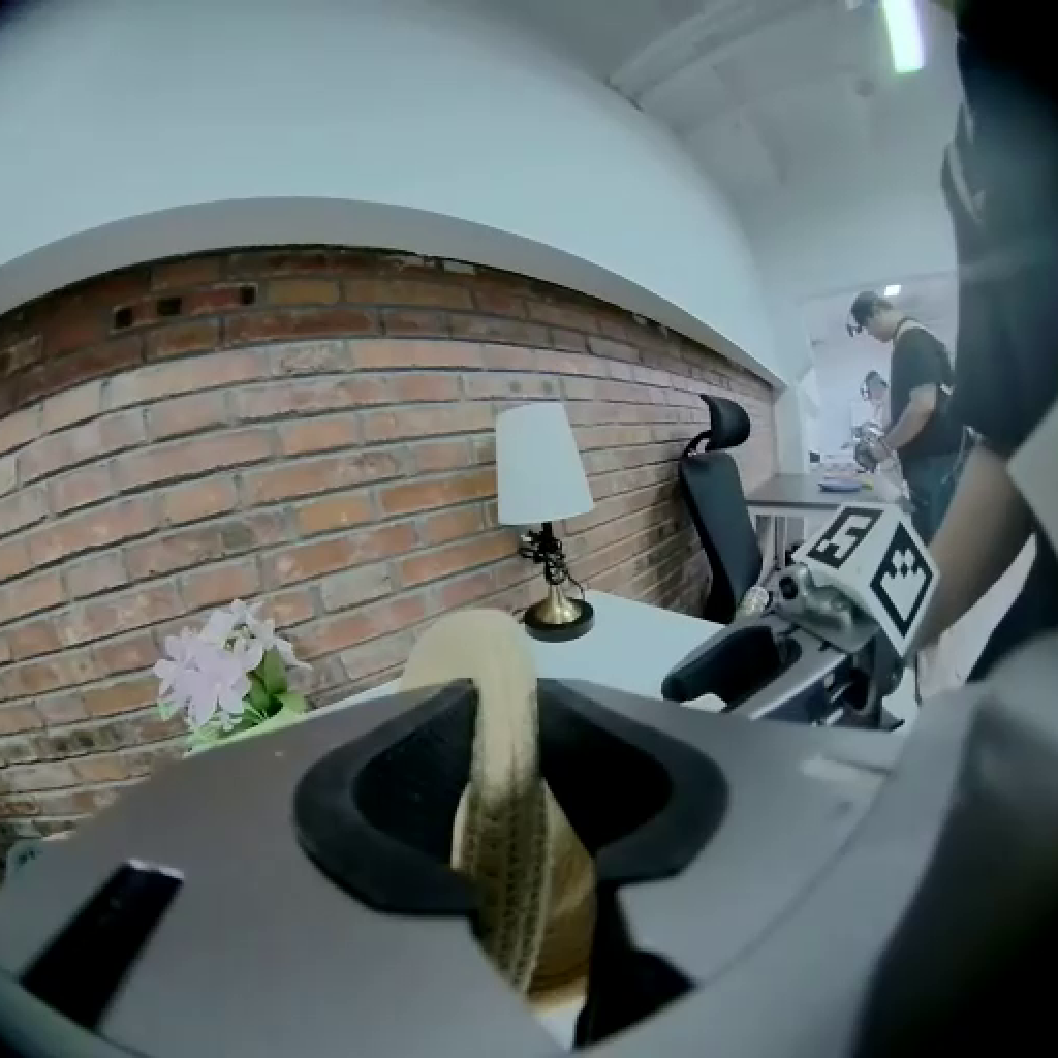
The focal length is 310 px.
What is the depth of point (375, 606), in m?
0.465
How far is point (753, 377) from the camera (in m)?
1.510
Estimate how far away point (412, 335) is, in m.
0.467
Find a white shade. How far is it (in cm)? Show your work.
Location: (542, 480)
Edges: (541, 403), (545, 519)
Span in the image = √((545 - 541)² + (519 - 403)²) = 116 px
Real span ≈ 17.5 cm
Depth = focal length × real span / span in the image = 310 × 17.5 / 116 = 46.8 cm
